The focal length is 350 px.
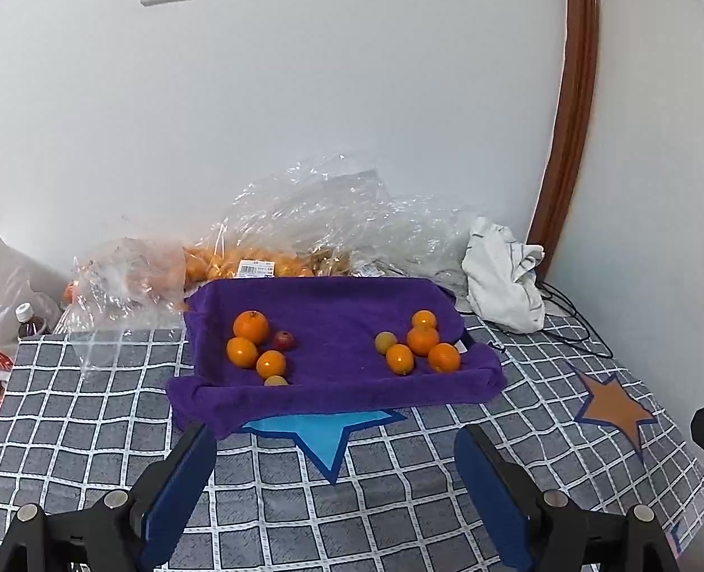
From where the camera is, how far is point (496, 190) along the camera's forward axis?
0.694 m

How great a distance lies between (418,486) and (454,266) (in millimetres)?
444

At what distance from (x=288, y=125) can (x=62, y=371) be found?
19.47 inches

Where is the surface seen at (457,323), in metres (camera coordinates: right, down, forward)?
(0.143, 0.048, 0.454)

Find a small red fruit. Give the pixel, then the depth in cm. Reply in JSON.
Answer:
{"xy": [284, 341], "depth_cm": 39.6}

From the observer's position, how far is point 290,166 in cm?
56.5

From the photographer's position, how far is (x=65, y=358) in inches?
12.57

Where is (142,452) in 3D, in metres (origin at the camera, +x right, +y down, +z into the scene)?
(-0.195, 0.149, 0.250)

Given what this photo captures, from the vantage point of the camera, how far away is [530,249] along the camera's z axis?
52.5 centimetres

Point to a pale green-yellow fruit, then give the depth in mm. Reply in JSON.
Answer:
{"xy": [385, 342], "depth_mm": 410}

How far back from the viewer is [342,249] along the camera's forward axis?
57.0 cm

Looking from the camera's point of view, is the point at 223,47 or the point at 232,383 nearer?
the point at 232,383

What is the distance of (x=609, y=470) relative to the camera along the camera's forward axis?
0.278 metres

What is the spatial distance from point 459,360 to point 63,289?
72.2 centimetres

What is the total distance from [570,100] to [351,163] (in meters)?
0.526

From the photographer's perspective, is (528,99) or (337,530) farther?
(528,99)

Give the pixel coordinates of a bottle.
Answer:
[26,321]

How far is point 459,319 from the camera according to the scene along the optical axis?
1.499 feet

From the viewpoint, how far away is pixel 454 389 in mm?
361

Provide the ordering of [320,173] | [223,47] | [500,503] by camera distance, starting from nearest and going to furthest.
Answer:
[500,503]
[223,47]
[320,173]

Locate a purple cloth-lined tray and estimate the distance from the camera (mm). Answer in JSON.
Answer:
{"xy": [342, 394], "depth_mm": 326}
